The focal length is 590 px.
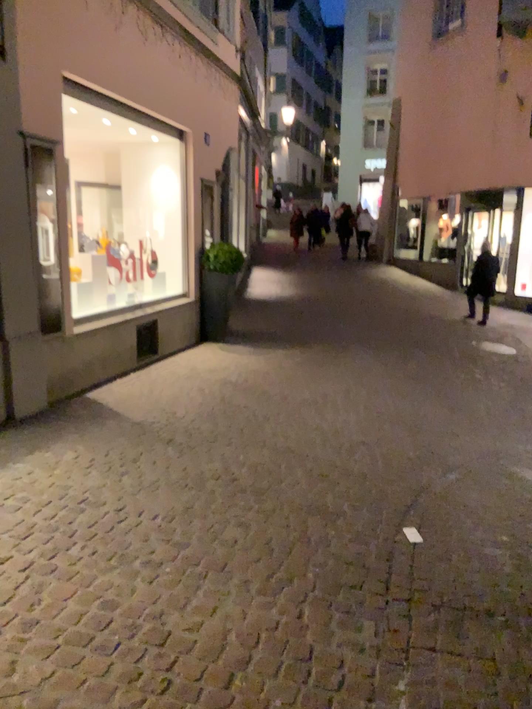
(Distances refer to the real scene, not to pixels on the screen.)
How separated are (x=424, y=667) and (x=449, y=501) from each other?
1.72m

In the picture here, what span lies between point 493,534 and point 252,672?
1.76 m

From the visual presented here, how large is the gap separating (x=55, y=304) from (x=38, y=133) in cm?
130

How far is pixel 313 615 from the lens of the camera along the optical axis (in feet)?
7.57

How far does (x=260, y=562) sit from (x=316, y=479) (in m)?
1.22

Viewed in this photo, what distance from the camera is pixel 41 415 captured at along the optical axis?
14.6 ft

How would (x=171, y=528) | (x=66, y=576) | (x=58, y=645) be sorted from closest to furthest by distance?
1. (x=58, y=645)
2. (x=66, y=576)
3. (x=171, y=528)

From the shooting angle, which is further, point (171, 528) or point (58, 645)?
point (171, 528)

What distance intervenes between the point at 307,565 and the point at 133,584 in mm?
782

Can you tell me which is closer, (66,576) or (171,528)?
(66,576)

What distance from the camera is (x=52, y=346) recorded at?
462 centimetres

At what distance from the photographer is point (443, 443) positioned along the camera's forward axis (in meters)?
4.97

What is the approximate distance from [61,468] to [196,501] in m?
0.89

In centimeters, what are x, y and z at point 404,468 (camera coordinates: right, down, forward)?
(100, 87, 425)

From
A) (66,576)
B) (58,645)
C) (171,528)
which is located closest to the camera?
(58,645)

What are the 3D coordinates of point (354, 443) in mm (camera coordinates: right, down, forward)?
(711, 764, 4695)

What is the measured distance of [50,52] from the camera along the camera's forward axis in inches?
181

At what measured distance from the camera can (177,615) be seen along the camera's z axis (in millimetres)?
2227

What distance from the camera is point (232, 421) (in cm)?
487

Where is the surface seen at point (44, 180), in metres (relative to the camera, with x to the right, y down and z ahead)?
(-1.67, -1.27, 4.50)

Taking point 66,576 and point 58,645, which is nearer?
point 58,645

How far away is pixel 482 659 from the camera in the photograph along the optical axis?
2.11 meters

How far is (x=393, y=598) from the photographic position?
2473 mm
